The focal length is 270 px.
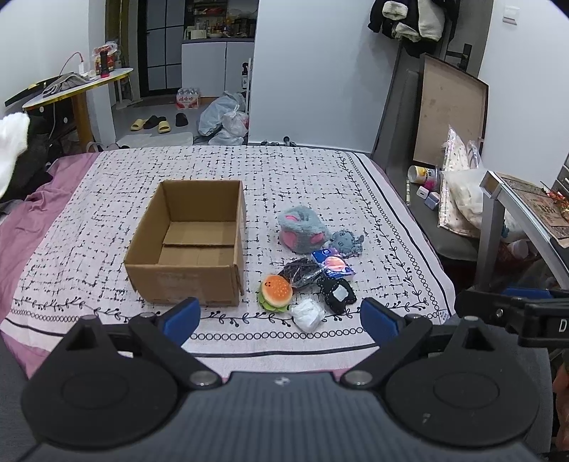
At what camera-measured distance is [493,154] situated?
0.748m

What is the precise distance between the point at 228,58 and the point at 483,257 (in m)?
2.828

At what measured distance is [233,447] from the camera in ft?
0.123

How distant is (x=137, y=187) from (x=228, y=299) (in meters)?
0.457

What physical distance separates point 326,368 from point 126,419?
349mm

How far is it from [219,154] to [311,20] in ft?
3.906

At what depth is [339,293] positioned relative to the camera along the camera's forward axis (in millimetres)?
405

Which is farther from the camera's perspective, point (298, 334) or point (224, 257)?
point (224, 257)

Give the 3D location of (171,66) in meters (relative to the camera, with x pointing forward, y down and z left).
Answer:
(2.660, -2.183, 1.405)

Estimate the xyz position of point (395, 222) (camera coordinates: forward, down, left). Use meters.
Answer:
(0.590, -0.035, -0.274)

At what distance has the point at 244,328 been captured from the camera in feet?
1.215

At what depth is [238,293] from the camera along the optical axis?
36.7cm

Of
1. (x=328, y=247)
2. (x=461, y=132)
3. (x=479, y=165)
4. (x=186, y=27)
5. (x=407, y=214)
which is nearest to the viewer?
(x=328, y=247)

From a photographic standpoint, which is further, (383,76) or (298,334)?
(383,76)

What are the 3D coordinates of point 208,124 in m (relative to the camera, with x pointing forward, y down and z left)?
(1.797, -0.841, 0.539)

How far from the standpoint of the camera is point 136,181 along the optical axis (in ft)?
2.095

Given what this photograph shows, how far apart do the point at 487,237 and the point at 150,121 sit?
98.26 inches

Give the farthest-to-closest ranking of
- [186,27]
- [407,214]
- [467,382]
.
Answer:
[186,27] → [407,214] → [467,382]

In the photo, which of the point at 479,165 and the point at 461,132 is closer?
the point at 479,165

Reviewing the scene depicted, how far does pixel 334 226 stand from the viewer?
0.571 m

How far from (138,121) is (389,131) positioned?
6.983ft

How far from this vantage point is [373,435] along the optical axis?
0.039m

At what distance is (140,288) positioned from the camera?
1.091 feet
